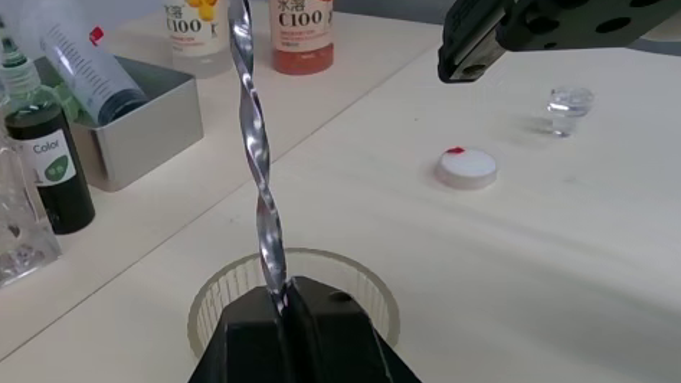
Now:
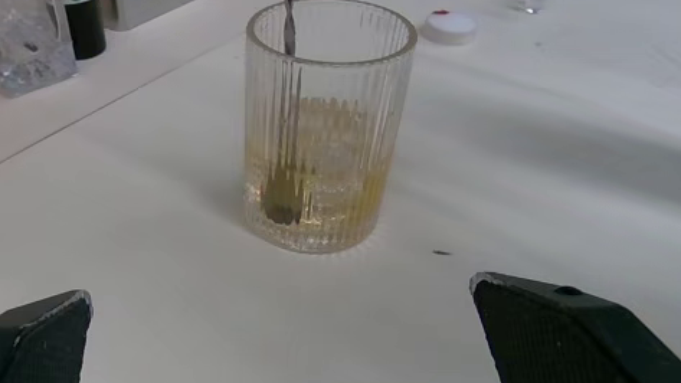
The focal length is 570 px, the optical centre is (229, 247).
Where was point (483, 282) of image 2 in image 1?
on the gripper
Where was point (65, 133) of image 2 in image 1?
[41, 337]
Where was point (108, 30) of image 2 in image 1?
[98, 195]
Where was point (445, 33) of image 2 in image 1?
[461, 178]
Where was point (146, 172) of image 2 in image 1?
out of view
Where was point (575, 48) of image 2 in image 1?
[613, 184]
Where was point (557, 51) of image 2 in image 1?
[592, 190]
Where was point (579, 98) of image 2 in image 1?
[622, 261]
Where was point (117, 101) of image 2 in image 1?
[100, 289]
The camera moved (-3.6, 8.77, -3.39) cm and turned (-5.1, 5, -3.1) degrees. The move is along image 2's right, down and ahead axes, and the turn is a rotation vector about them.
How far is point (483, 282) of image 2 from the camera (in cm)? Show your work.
Match in image 1: it moves with the camera, so can't triangulate
Depth by eye ≈ 9.7 cm
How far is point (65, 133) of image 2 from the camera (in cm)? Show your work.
Match in image 1: (41, 337)
Lens distortion: small
With the camera's turn undone = (41, 337) rotated by (5.1, -5, 3.1) degrees = (-17, 276)
Disparity in y = 276 - 133 = 143 px
Pixels from centre = 276 - 247 = 29 px
Depth = (focal length × move down - pixels from centre × move ahead) / disparity = (570 × 8.77 - 29 × (-3.39)) / 143 = (4998.9 - (-98.31)) / 143 = 5097.21 / 143 = 35.6 cm
